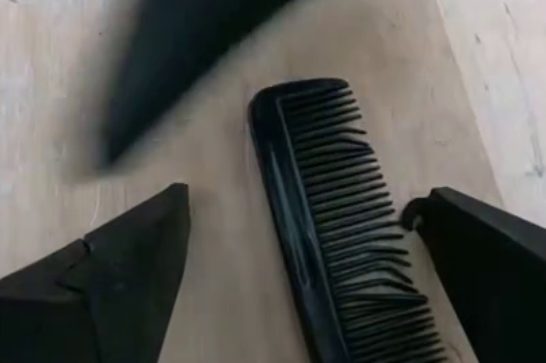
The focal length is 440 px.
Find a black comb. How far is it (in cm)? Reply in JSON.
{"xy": [336, 235], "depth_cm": 10.6}
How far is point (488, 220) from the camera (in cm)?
8.2
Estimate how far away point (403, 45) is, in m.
0.12
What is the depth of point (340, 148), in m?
0.11
